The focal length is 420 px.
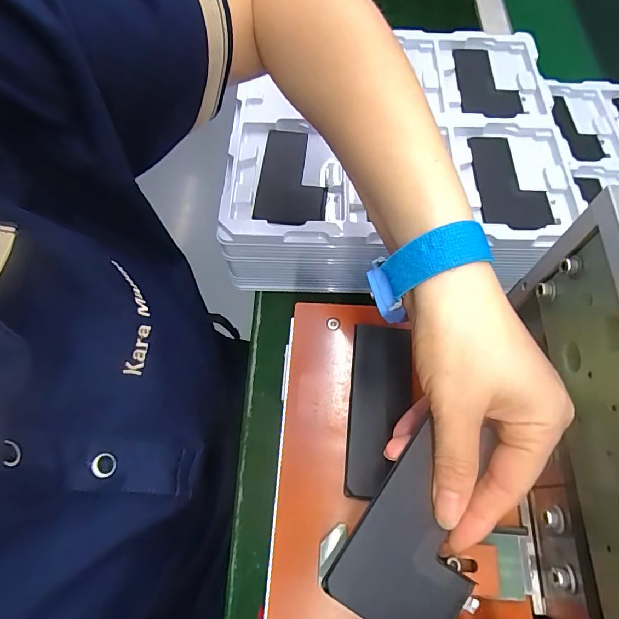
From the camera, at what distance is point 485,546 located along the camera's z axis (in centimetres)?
22.6

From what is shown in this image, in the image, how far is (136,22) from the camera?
20.5 cm

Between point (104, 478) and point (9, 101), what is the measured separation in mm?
183

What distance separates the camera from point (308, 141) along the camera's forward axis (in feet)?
1.349

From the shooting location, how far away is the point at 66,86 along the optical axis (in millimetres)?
200

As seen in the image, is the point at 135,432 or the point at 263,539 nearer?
the point at 135,432

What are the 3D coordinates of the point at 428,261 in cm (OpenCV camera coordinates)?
(5.2, -2.1, 18.1)

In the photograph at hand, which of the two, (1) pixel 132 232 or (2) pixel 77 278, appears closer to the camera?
(2) pixel 77 278

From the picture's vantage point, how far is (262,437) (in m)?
0.370

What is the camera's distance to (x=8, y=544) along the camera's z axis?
183 millimetres

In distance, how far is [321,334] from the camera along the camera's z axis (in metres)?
0.294

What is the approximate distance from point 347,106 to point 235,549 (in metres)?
0.325

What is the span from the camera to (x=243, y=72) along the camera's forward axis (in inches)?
10.66

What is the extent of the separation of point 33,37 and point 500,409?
0.259m

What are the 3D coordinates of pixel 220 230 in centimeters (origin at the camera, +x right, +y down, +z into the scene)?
(-7.5, -6.7, 35.8)

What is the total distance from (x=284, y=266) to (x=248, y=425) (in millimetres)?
147

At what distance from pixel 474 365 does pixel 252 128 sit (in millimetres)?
334

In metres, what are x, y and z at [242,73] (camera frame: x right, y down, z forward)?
(-0.043, -0.153, 0.271)

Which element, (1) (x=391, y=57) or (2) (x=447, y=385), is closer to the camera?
(2) (x=447, y=385)

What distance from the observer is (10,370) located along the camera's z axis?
0.163 metres

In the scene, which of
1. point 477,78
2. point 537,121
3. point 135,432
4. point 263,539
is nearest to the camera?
point 135,432

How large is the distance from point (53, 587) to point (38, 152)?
202 mm

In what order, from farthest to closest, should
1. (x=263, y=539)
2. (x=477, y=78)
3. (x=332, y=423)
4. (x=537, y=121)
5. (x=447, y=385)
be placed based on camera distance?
(x=477, y=78), (x=537, y=121), (x=263, y=539), (x=332, y=423), (x=447, y=385)
